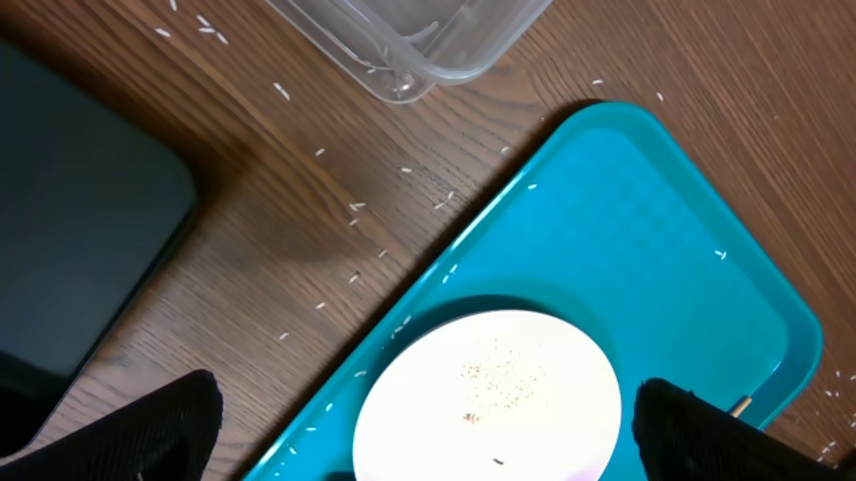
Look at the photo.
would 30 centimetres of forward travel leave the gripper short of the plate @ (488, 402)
no
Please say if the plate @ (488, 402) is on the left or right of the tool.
right
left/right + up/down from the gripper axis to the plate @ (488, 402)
right 4.1 centimetres, down 15.6 centimetres
